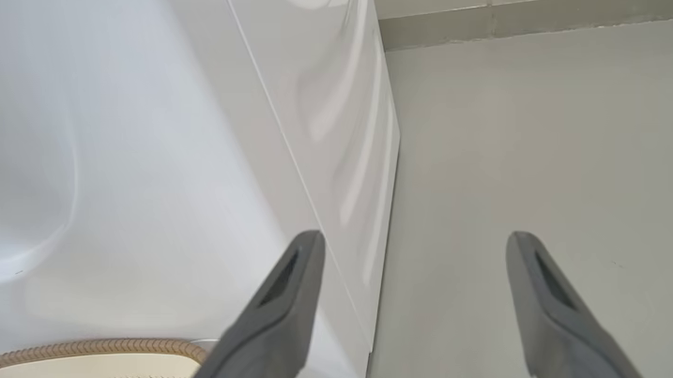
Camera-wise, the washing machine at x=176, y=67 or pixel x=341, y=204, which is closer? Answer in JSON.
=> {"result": "washing machine at x=176, y=67"}
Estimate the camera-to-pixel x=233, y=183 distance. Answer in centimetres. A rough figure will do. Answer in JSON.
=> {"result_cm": 26}
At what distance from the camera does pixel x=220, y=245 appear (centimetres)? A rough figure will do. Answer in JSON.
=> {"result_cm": 30}
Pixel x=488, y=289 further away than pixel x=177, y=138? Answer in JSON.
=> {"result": true}
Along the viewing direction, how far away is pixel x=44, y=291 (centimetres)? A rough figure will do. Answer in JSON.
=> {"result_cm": 38}
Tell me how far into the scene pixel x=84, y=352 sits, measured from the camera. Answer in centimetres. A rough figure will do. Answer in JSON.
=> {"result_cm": 42}
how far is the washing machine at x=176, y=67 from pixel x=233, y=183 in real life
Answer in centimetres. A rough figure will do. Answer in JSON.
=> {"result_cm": 7}
